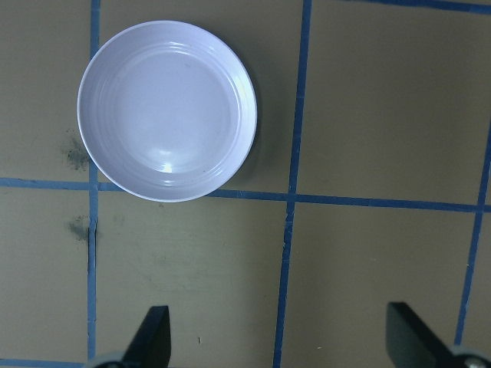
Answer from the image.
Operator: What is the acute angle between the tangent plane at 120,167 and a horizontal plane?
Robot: About 42°.
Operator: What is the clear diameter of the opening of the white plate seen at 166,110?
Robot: About 19 cm.
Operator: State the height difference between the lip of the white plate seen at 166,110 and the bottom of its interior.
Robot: About 2 cm.
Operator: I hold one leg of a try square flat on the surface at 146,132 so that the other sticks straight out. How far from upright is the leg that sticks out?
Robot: About 1°.
